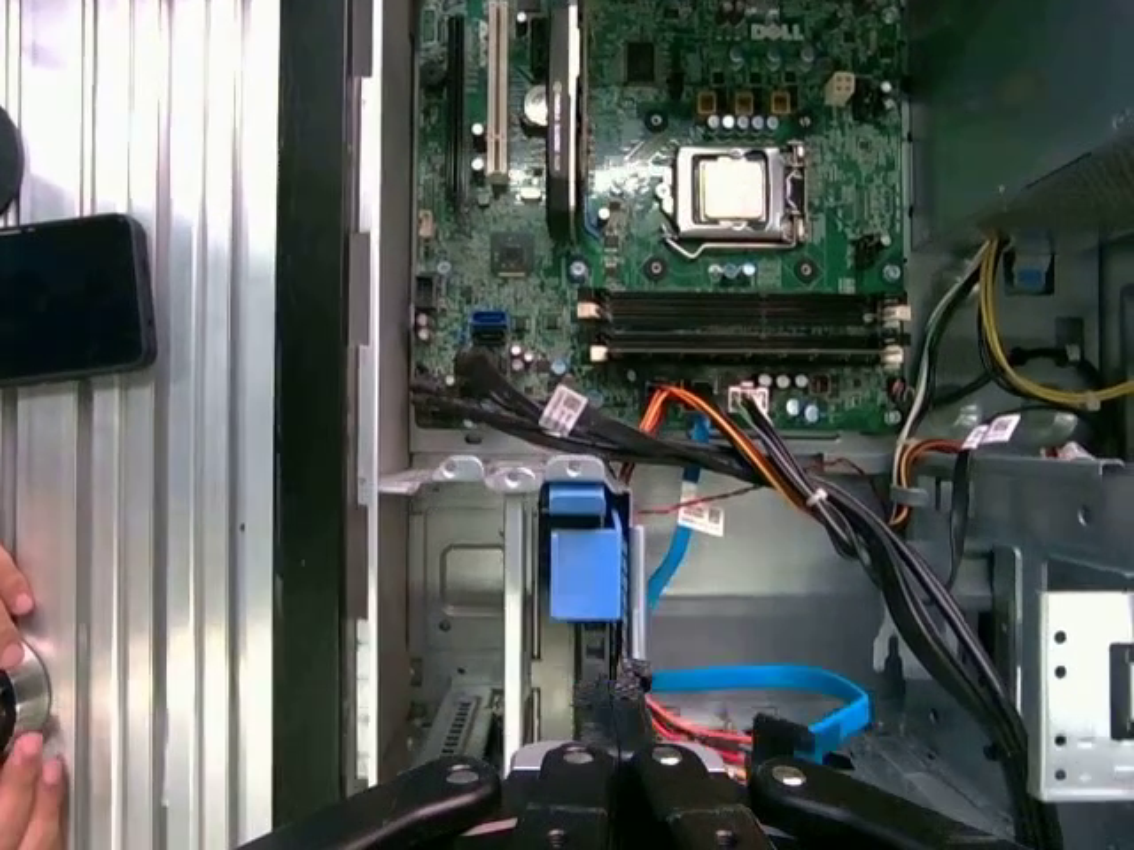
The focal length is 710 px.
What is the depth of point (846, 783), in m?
0.108
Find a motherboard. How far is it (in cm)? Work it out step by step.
Position in the image: (660, 181)
Edges: (417, 216), (904, 216)
Apparent size = 904 − 417 = 487 px
Real size ≈ 24.3 cm
Distance = focal length × real size / apparent size = 710 × 24.3 / 487 = 35.4 cm
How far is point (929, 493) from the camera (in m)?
0.320
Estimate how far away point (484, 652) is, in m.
0.358
